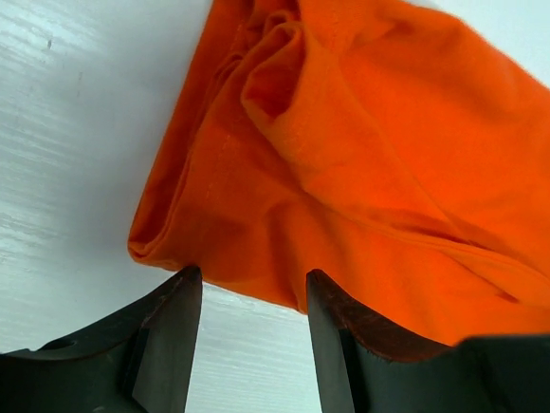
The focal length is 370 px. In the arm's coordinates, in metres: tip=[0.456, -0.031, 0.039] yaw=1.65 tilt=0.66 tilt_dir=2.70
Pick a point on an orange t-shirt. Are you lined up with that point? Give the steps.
Orange t-shirt: at (356, 140)
Going straight down, the gripper lands at: (239, 254)
Error right in the picture ≈ 0.040 m
Error up in the picture ≈ 0.051 m
Picture right, in the arm's axes = (cos(yaw), sin(yaw)) = (cos(1.65), sin(1.65)) = (-0.079, 0.997)
Picture up, in the arm's axes = (-sin(yaw), cos(yaw)) = (-0.997, -0.079)
Move = error right × picture right + error up × picture up = 0.040 × (-0.079, 0.997) + 0.051 × (-0.997, -0.079) = (-0.054, 0.036) m
New position = tip + move = (0.456, -0.031) + (-0.054, 0.036) = (0.402, 0.005) m
Distance to move = √((-0.054)² + 0.036²) = 0.065 m
Lined up (within 0.02 m)? 0.065 ≥ 0.02, so no
